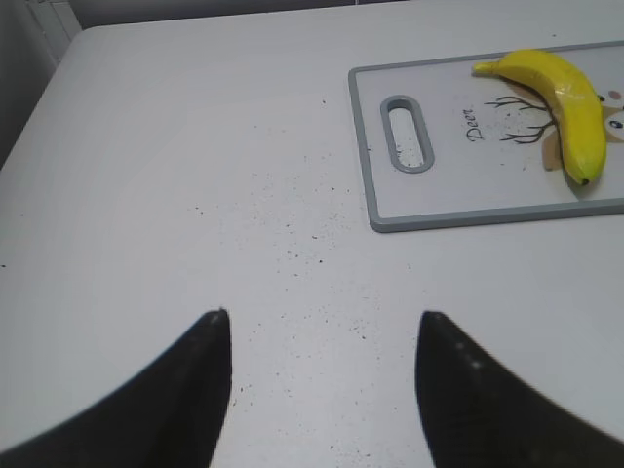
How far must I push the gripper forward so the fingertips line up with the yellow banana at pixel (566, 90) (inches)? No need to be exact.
14 in.

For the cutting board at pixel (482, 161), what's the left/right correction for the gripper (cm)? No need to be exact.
Right by 15 cm.

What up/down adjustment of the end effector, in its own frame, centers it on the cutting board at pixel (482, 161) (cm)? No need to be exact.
Down by 3 cm.

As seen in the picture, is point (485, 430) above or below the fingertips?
Below.

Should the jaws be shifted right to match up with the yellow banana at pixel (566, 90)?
Yes.

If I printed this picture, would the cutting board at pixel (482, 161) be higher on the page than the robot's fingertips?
Yes.

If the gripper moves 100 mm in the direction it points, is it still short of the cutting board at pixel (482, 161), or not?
Yes.

